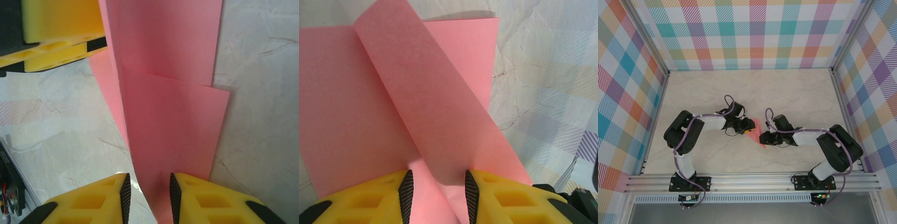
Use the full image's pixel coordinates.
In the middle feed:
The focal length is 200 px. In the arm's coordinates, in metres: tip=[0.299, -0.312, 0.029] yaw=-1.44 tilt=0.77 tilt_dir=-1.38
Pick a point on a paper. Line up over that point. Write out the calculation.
Paper: at (330, 100)
Spot straight below the gripper: (436, 178)
Offset right in the picture ≈ -0.035 m
Offset up in the picture ≈ 0.048 m
Picture right, in the arm's axes = (cos(yaw), sin(yaw)) = (cos(-1.44), sin(-1.44)) = (0.130, -0.991)
Picture up, in the arm's axes = (-sin(yaw), cos(yaw)) = (0.991, 0.130)
Move = offset right × picture right + offset up × picture up = -0.035 × (0.130, -0.991) + 0.048 × (0.991, 0.130) = (0.043, 0.041) m
Goal = tip + move = (0.299, -0.312) + (0.043, 0.041) = (0.342, -0.271) m
Distance to move = √(0.043² + 0.041²) = 0.059 m
Lined up before the move (within 0.02 m)? 0.059 ≥ 0.02, so no
